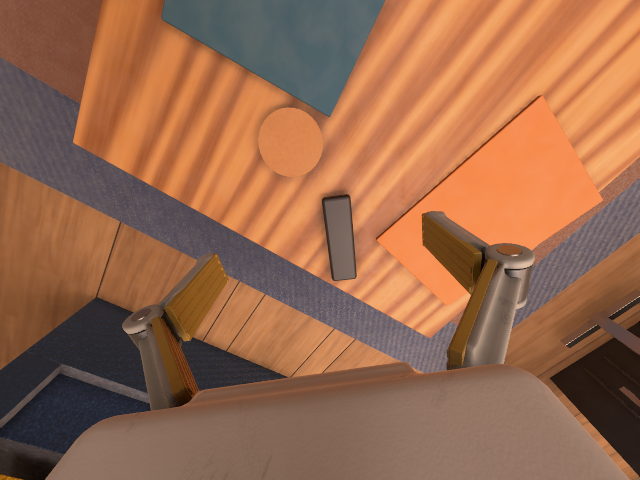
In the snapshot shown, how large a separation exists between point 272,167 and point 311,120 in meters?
0.093

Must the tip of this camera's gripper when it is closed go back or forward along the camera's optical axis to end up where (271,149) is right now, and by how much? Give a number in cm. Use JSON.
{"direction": "forward", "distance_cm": 20.4}

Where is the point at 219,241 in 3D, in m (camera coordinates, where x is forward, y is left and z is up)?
(0.986, 0.412, -0.006)

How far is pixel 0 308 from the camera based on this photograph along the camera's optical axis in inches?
45.18

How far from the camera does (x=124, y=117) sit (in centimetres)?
36.8

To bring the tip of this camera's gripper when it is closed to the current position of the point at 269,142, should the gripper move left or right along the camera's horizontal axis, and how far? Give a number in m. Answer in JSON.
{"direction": "left", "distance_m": 0.077}

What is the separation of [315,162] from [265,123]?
9.3 cm

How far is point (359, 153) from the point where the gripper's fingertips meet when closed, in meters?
0.270

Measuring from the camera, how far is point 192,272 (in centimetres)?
15.0

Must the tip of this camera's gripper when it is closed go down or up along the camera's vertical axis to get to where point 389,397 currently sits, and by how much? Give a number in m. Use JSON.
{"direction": "down", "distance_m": 0.023}

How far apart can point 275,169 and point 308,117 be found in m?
0.093

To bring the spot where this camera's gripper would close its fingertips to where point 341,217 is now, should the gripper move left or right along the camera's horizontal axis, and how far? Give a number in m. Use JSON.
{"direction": "right", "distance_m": 0.038}

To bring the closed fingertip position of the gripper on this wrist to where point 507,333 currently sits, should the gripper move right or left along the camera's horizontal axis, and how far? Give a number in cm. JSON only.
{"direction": "right", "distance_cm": 6.1}

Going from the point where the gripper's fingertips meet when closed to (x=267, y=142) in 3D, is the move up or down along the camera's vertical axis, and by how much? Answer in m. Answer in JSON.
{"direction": "up", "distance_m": 0.157}

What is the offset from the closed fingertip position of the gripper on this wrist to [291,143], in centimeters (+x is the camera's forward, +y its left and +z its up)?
(20.0, 4.3, 15.5)

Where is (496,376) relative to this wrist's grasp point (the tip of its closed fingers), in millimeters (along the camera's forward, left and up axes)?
(-129, -33, -19)

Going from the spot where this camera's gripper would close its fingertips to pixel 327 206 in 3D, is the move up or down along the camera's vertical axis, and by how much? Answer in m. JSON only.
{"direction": "up", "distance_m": 0.063}

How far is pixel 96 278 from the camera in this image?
1076 mm

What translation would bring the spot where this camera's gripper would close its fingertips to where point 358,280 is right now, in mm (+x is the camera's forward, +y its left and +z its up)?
(322, -80, -77)

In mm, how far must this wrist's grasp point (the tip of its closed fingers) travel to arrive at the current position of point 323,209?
248
